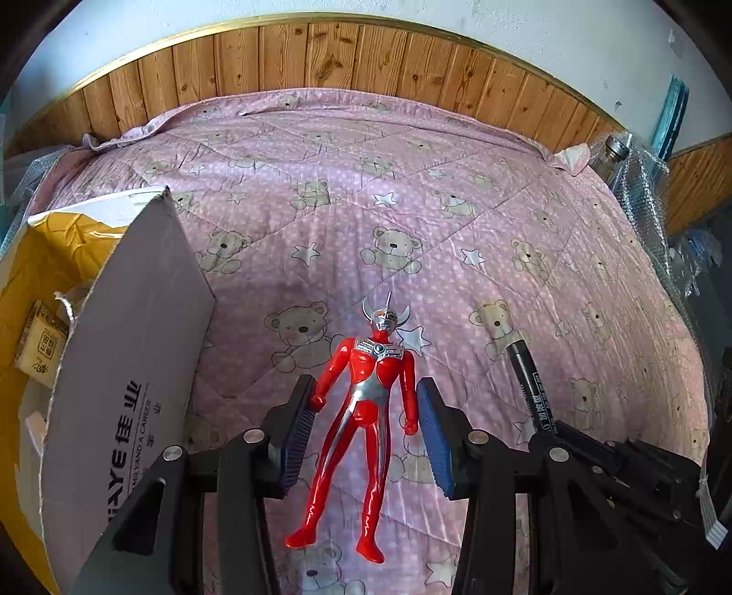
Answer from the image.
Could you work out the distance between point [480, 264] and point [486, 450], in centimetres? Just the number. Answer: 25.0
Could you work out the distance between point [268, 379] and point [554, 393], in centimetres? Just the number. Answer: 25.2
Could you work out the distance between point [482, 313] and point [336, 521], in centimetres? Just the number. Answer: 21.7
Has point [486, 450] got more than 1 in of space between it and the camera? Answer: Yes
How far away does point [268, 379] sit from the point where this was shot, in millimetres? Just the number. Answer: 194
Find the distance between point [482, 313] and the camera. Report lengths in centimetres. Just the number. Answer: 25.2
